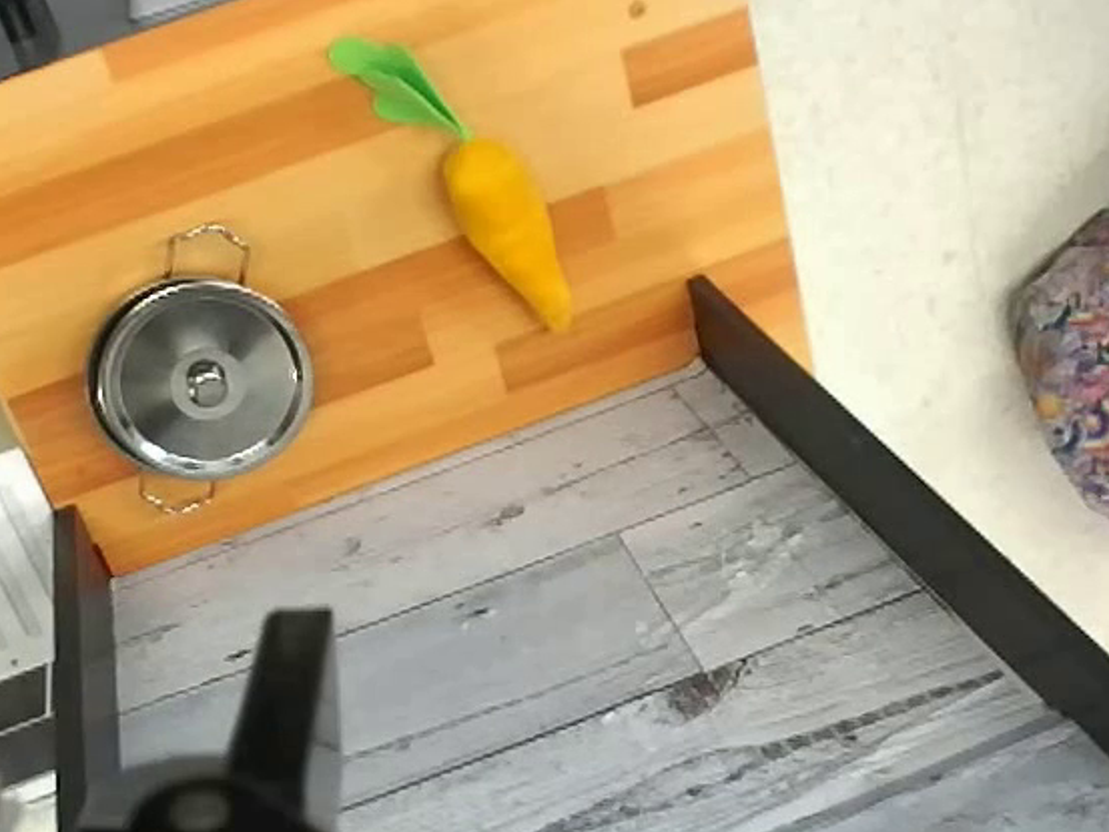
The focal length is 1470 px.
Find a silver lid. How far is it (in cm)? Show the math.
Position in the image: (207, 359)
Endpoints: (89, 378), (311, 378)
Apparent size = 311 - 89 = 222 px
Actual size ≈ 9.9 cm
Distance = focal length · actual size / apparent size = 1470 · 9.9 / 222 = 65.6 cm
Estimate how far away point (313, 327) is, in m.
0.709
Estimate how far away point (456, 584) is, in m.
0.652
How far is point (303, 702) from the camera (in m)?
0.133
